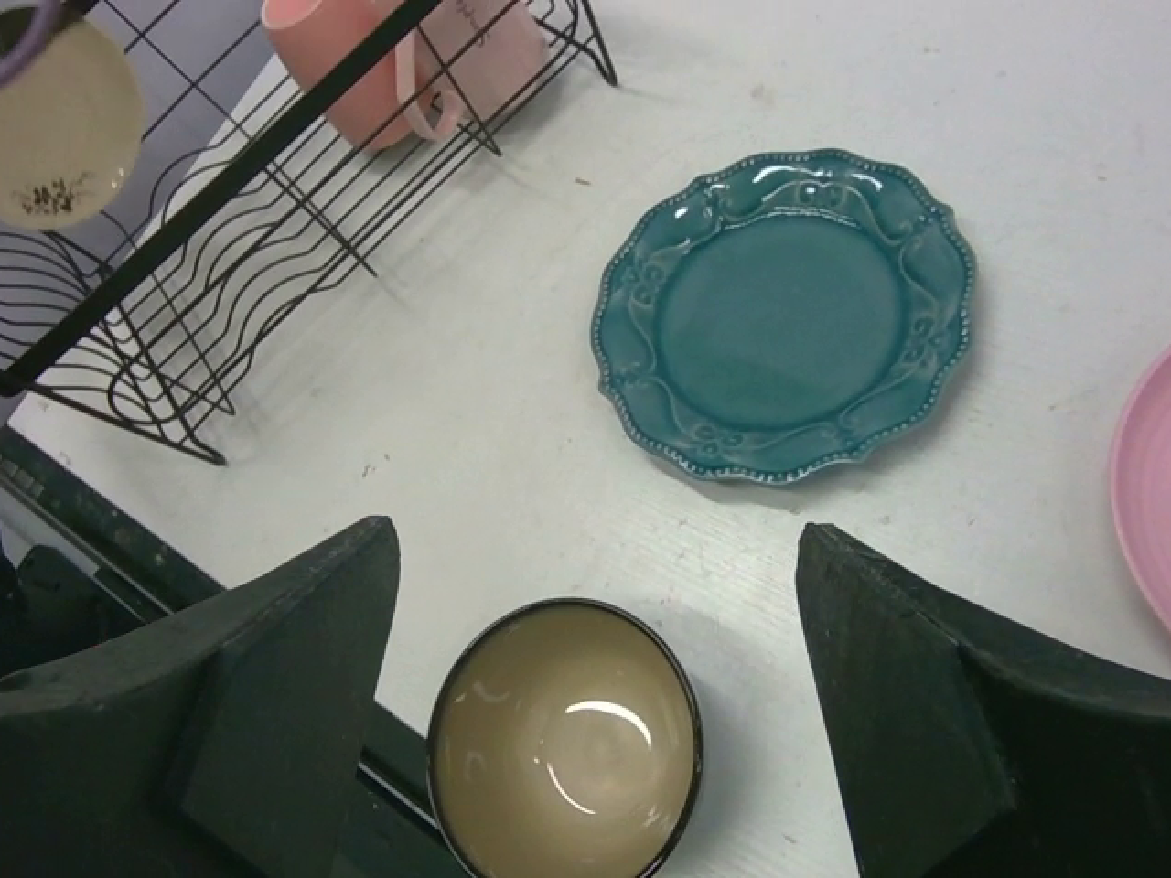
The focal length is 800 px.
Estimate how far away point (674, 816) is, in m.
0.32
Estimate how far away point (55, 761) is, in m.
0.06
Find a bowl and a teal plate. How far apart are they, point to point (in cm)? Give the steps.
Bowl: pixel (566, 730), depth ≈ 38.4 cm
Teal plate: pixel (780, 337), depth ≈ 43.2 cm
Offset in the image plane ≈ 22.7 cm
Depth offset = 43.2 − 38.4 = 4.8 cm
Straight-line distance = √(offset in the image plane² + depth offset²) = √(22.7² + 4.8²) = 23.2 cm
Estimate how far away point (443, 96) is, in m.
0.52
